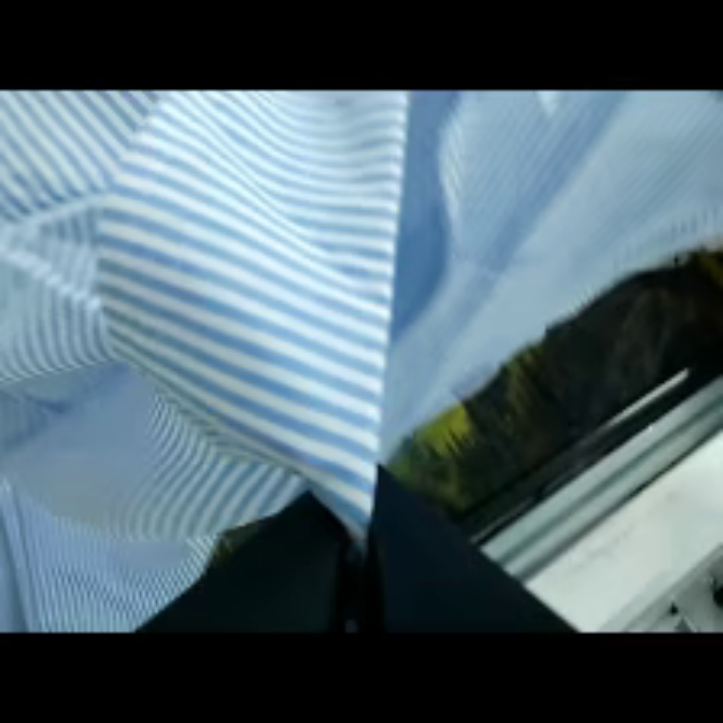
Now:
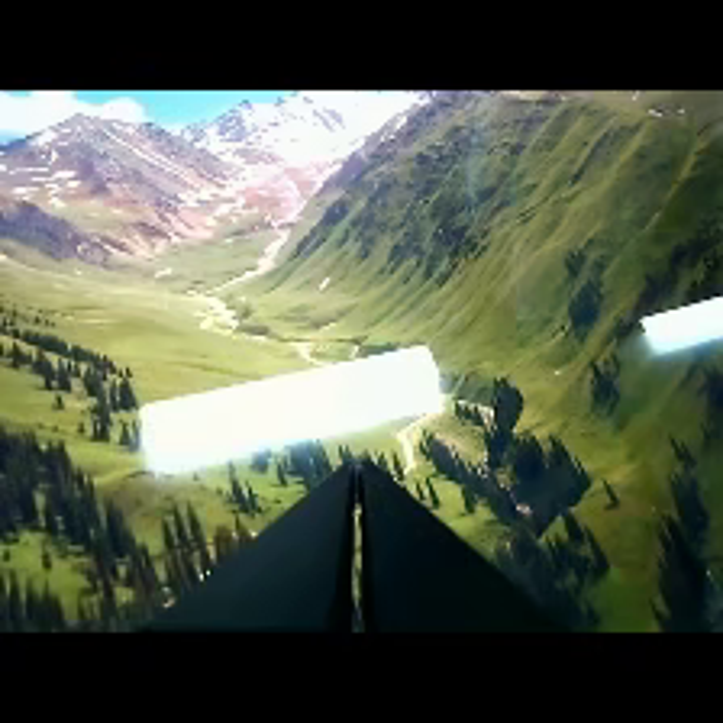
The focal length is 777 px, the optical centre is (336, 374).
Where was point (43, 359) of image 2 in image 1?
out of view
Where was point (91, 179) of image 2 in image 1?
out of view
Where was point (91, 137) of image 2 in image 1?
out of view
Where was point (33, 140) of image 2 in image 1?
out of view
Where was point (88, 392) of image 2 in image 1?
out of view
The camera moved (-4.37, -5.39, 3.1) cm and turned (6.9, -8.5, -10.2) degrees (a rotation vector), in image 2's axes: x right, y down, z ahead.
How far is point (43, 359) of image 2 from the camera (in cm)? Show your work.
Same point in image 1: out of view, so can't triangulate
Depth ≈ 52.5 cm
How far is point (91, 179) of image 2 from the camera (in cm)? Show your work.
Same point in image 1: out of view, so can't triangulate
Depth ≈ 61.4 cm
